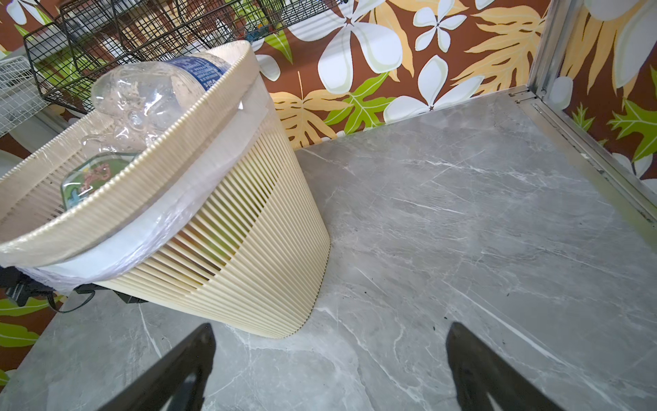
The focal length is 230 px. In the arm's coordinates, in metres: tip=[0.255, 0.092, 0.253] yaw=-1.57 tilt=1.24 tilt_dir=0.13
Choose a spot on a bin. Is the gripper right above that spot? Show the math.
Bin: at (249, 231)
Spot straight below the gripper: (399, 396)
Gap right in the image ≈ -0.091 m
Gap up in the image ≈ 0.102 m
Image right, in the arm's axes = (cos(yaw), sin(yaw)) = (cos(-1.57), sin(-1.57)) = (0.001, -1.000)
Image up, in the arm's axes = (-sin(yaw), cos(yaw)) = (1.000, 0.001)
Move = gap right × image right + gap up × image up = -0.091 × (0.001, -1.000) + 0.102 × (1.000, 0.001) = (0.102, 0.091) m
New position = tip + move = (0.255, 0.092) + (0.102, 0.091) = (0.357, 0.183) m
Distance to move = √(0.102² + 0.091²) = 0.137 m
Lined up (within 0.02 m)? 0.137 ≥ 0.02, so no
